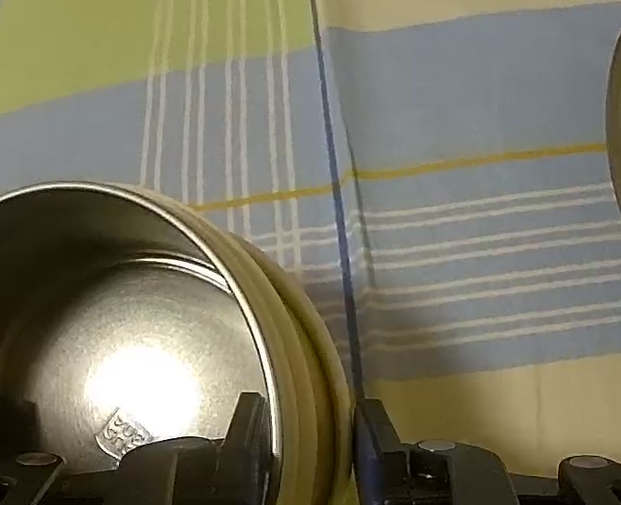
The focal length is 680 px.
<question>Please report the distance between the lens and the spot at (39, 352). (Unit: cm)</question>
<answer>17.6</answer>
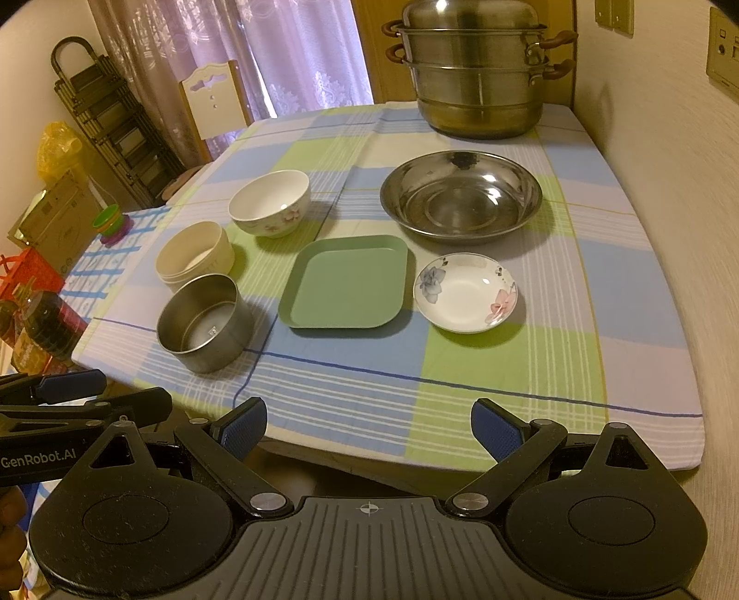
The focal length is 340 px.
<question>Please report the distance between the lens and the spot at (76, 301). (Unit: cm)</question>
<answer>105.4</answer>
